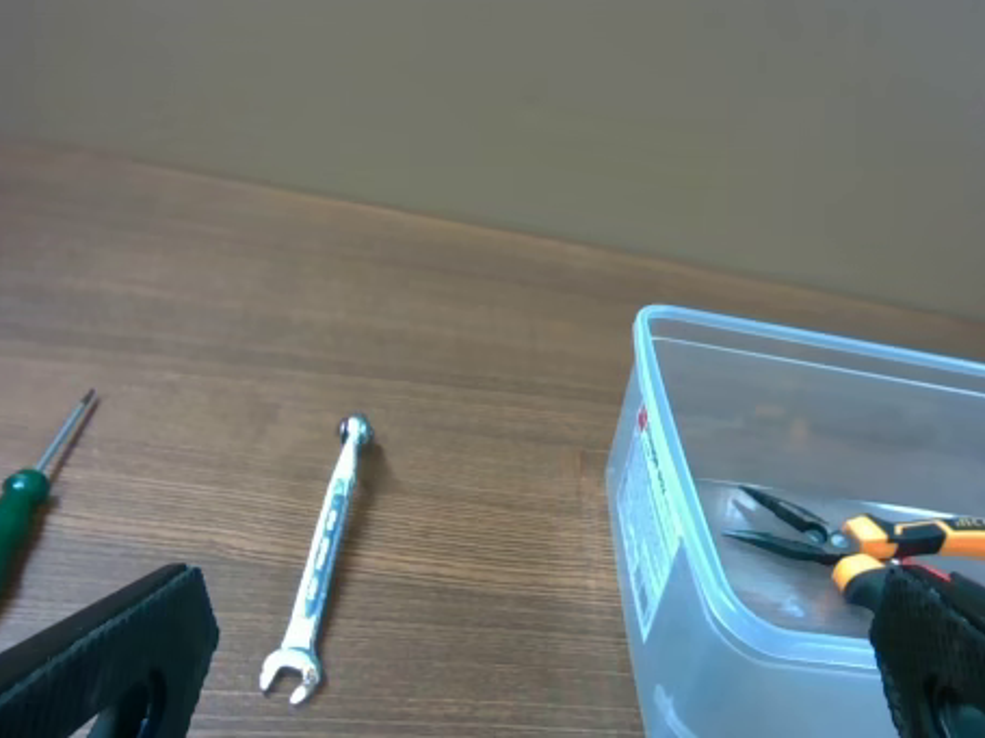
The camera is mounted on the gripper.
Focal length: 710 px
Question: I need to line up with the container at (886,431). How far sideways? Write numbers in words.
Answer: Eighteen centimetres right.

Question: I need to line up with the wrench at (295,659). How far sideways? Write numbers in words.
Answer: Nine centimetres left.

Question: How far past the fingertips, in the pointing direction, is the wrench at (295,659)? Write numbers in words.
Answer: Ten centimetres.

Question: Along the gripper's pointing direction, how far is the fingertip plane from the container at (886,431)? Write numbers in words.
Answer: Twenty-five centimetres.

